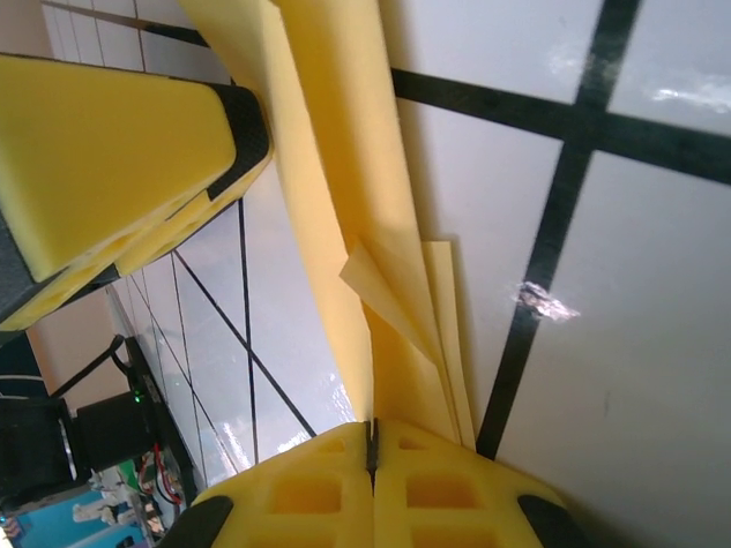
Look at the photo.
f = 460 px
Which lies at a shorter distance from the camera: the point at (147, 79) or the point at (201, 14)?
the point at (147, 79)
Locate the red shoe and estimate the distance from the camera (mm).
This image doesn't seem to have a red shoe in it.
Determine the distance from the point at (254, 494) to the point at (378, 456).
about 20 millimetres
